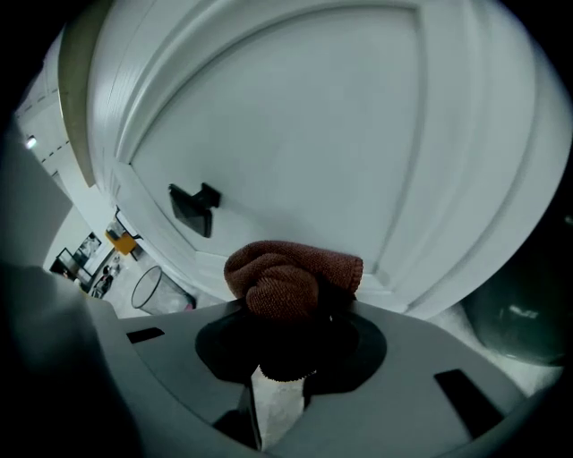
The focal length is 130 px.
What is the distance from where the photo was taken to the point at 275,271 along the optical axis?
0.078 metres

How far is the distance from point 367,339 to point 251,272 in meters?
0.073

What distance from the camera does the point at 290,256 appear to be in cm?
8.6

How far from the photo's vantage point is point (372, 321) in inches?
2.21

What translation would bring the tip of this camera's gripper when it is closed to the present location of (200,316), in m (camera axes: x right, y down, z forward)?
(-0.042, -0.005, -0.049)

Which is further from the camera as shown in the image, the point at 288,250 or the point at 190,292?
the point at 190,292

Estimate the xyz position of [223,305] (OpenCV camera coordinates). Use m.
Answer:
(-0.043, 0.050, 0.075)

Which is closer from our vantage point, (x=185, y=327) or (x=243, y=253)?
(x=185, y=327)

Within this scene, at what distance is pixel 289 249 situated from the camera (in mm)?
91

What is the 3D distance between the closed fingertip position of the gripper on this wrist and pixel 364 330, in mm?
70

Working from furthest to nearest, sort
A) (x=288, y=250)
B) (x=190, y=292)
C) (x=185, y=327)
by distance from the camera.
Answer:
(x=190, y=292), (x=288, y=250), (x=185, y=327)

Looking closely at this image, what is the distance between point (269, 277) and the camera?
7.6 centimetres

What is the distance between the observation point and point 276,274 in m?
0.077

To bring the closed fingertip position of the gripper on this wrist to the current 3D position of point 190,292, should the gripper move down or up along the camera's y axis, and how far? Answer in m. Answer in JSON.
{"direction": "down", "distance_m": 0.307}

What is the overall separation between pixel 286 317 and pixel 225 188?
8.1 centimetres

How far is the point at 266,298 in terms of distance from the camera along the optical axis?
0.234ft

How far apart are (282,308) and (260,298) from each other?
0.046 ft

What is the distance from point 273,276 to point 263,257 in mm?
16

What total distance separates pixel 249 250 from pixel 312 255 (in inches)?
1.70

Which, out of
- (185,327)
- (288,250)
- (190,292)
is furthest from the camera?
(190,292)

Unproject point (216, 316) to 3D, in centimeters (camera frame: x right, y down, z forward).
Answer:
(-4.0, 4.8, 6.0)

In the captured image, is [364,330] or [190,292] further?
[190,292]

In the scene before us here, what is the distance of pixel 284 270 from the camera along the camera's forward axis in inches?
3.06

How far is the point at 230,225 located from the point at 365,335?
3.97 inches

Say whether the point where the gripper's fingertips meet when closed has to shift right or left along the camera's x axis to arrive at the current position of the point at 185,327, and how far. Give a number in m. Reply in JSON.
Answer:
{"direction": "left", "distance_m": 0.042}

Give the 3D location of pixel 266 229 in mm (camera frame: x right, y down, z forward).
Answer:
(-15, 1, 82)

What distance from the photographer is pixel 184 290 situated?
597 millimetres
